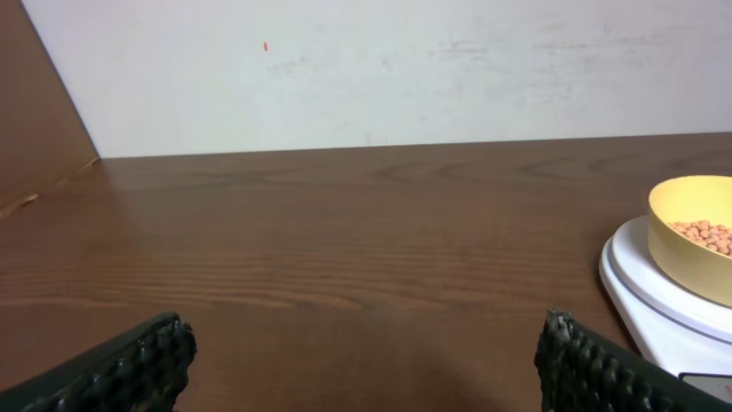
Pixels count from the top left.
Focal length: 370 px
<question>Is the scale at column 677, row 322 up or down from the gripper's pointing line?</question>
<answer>It's down in the gripper's frame.</answer>
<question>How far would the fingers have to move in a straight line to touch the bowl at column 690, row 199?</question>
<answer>336 mm.</answer>
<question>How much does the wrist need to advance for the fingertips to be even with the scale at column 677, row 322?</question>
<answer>121 mm in the pointing direction.</answer>
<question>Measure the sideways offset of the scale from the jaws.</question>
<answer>212 mm to the right, more or less.</answer>
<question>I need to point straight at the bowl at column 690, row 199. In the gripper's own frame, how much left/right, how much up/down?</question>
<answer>Shift 263 mm to the right and 55 mm down.</answer>
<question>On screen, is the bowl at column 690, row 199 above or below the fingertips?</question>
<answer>The bowl at column 690, row 199 appears above the fingertips in the picture.</answer>
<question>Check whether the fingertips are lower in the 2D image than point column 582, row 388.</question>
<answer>No.</answer>
